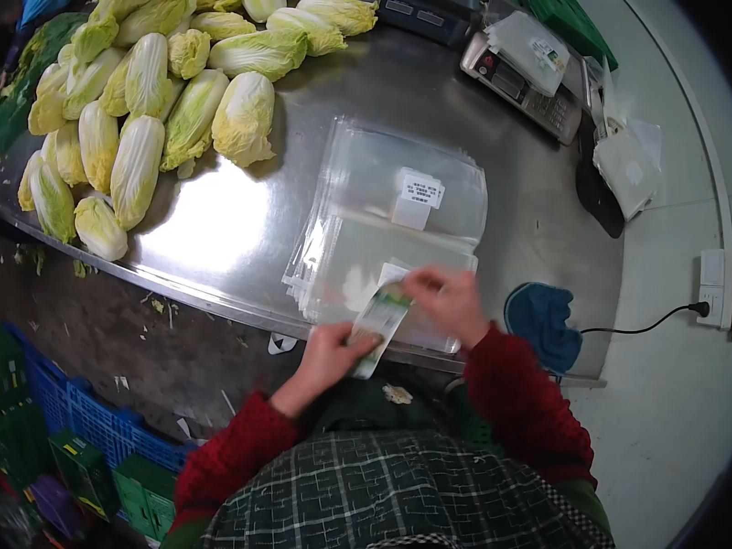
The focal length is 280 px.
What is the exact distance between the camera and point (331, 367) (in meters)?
0.332

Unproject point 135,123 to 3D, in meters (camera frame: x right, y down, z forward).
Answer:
(-0.365, -0.248, 0.287)

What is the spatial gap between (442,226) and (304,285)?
25.1 cm

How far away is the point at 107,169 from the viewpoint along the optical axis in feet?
1.077

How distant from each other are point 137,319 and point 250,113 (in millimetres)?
1265

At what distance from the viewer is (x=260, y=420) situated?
0.282 m

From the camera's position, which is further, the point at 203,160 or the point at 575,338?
the point at 575,338

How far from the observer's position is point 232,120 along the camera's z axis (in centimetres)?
33.6

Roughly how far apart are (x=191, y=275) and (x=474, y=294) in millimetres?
435

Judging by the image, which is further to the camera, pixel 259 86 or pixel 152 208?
pixel 152 208

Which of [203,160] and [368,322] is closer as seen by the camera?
[368,322]

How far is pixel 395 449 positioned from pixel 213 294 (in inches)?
14.11

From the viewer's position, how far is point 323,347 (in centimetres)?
33.7

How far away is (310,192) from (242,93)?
206 mm

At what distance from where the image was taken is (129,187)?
1.034 feet

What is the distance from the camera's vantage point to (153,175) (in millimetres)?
352

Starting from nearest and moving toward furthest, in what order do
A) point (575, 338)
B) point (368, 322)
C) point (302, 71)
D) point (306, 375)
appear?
1. point (306, 375)
2. point (368, 322)
3. point (302, 71)
4. point (575, 338)

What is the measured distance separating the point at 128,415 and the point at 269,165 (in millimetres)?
1525

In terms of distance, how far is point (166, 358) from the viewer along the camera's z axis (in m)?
1.071

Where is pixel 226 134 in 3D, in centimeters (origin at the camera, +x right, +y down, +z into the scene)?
(-19.5, -20.2, 33.0)

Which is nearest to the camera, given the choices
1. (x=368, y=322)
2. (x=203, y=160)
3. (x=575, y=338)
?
(x=368, y=322)

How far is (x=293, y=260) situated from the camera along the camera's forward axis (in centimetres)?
44.2

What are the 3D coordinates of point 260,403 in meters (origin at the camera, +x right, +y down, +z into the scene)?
(-0.127, 0.159, 0.301)
